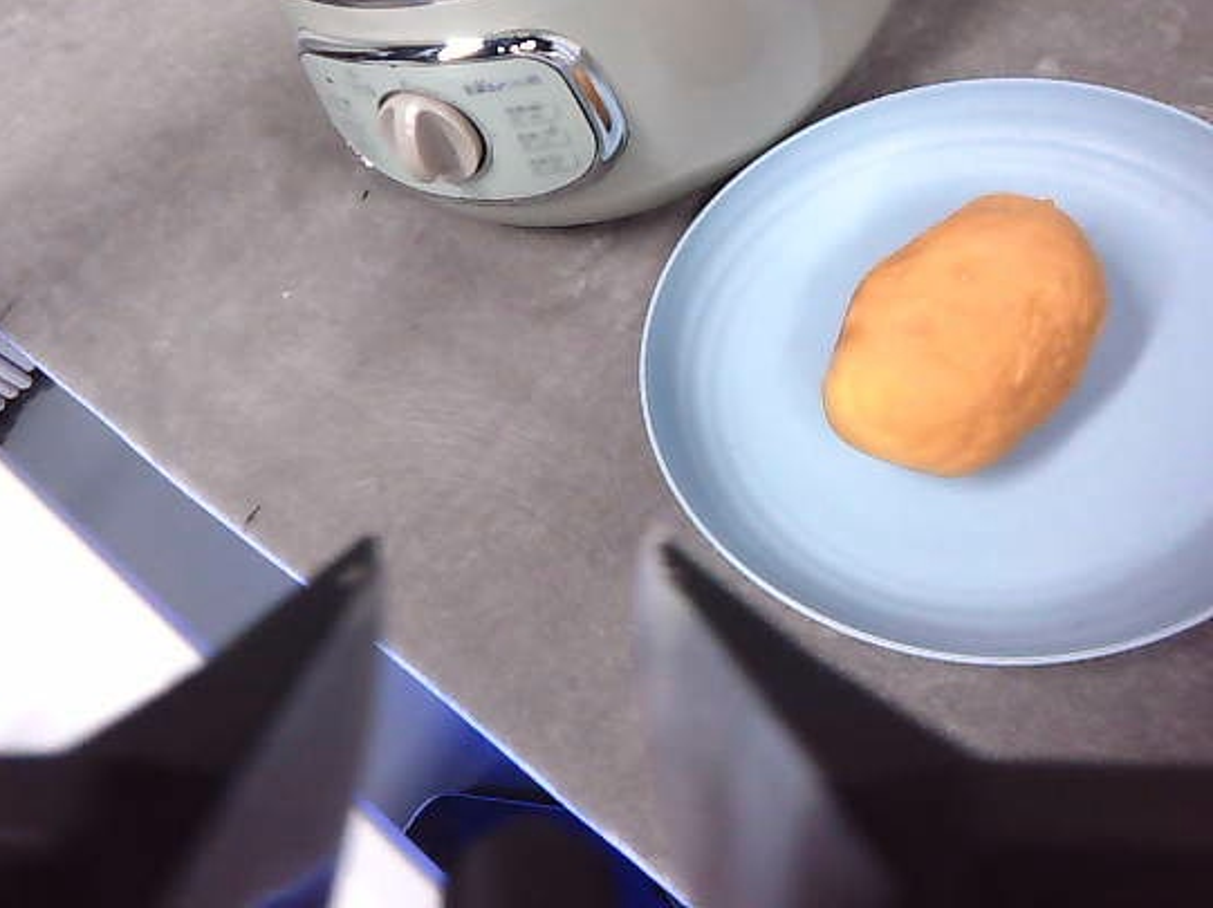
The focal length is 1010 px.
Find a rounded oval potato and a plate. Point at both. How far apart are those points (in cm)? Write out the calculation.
Rounded oval potato: pixel (971, 330), depth ≈ 27.3 cm
Plate: pixel (1070, 550), depth ≈ 28.7 cm
Gap across the image ≈ 7.1 cm
Depth gap = 28.7 - 27.3 = 1.4 cm
Straight-line distance = √(gap across the image² + depth gap²) = √(7.1² + 1.4²) = 7.2 cm
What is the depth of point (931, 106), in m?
0.355
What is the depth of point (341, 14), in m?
0.328
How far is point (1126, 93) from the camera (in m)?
0.354
